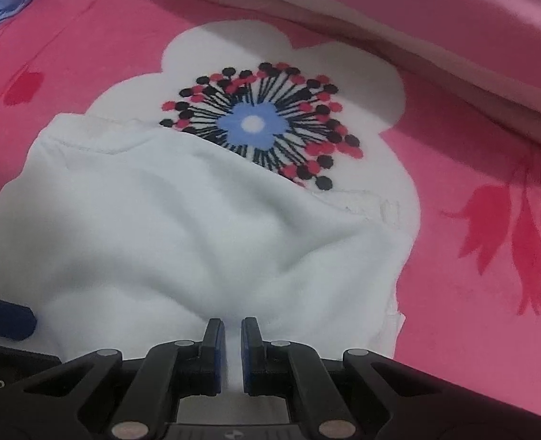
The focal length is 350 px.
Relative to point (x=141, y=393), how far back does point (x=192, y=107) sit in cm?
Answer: 17.0 centimeters
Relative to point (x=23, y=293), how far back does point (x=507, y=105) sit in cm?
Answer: 8.0 centimeters
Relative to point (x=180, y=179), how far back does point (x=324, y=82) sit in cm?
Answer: 8.8 centimeters
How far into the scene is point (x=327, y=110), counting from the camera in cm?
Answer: 23.4 centimeters
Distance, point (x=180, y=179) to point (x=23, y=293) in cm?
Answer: 9.7 centimeters
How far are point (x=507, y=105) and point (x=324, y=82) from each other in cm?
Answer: 14.6 centimeters
